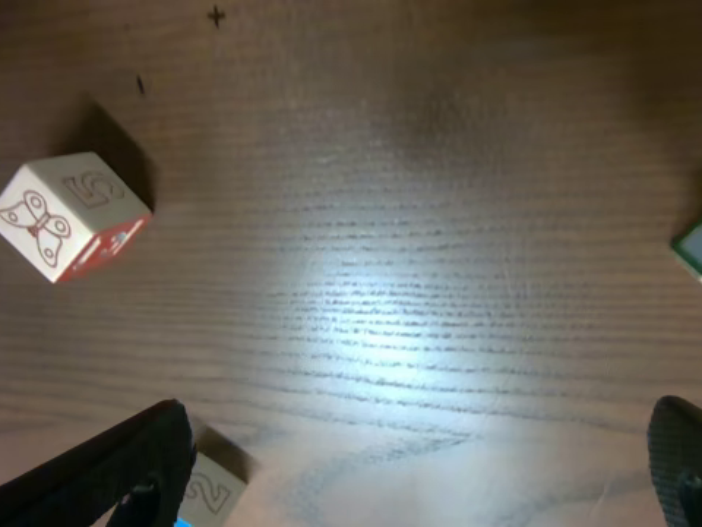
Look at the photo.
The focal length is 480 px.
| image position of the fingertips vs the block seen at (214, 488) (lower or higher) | Higher. |
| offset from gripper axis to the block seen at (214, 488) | Left: 8.8 centimeters, down: 10.7 centimeters. |
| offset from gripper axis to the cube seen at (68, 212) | Left: 11.2 centimeters, up: 2.2 centimeters. |
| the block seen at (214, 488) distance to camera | 20.9 centimeters. |
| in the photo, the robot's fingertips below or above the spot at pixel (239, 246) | Below. |
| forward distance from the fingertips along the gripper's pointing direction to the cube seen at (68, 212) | 7.2 centimeters. |
